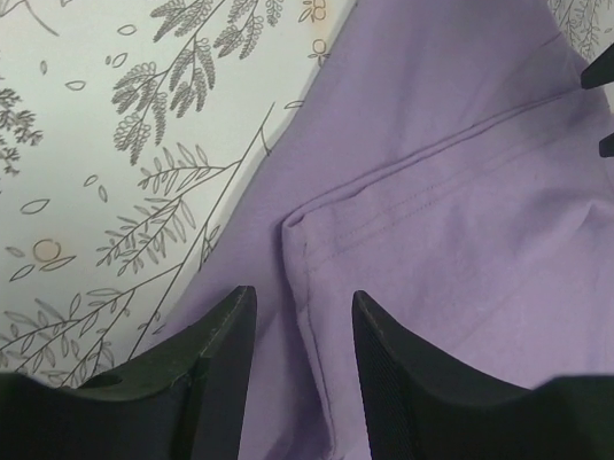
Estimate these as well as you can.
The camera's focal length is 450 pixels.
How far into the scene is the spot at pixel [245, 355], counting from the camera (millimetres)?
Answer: The spot at pixel [245, 355] sits about 127 millimetres away.
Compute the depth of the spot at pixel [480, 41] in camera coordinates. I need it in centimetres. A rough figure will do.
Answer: Maybe 20 centimetres.
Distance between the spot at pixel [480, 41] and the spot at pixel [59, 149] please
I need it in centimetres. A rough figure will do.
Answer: It comes to 18 centimetres.
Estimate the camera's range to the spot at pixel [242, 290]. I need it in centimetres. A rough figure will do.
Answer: Approximately 14 centimetres.
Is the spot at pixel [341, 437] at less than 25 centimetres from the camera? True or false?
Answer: True.
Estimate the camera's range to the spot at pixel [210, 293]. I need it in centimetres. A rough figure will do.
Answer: About 16 centimetres from the camera.
